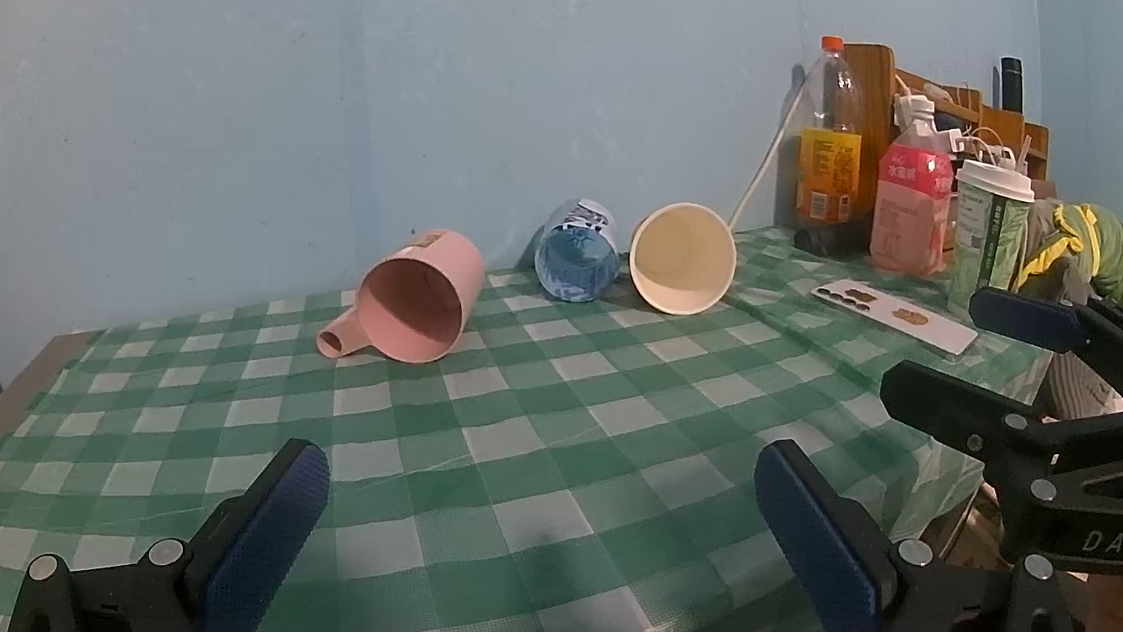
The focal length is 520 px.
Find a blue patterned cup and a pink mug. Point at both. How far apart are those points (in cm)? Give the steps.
Blue patterned cup: at (576, 263), depth ≈ 42.9 cm
Pink mug: at (417, 308), depth ≈ 38.2 cm
Difference across the image ≈ 12.8 cm
Depth difference = 42.9 − 38.2 = 4.7 cm
Total distance = √(difference across the image² + depth difference²) = √(12.8² + 4.7²) = 13.6 cm
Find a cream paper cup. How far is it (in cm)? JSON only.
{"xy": [682, 259], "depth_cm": 42.9}
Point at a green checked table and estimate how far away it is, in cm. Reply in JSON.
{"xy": [508, 440], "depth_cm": 25.7}
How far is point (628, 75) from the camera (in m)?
0.510
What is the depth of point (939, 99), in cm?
62.6
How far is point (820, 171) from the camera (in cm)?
56.7
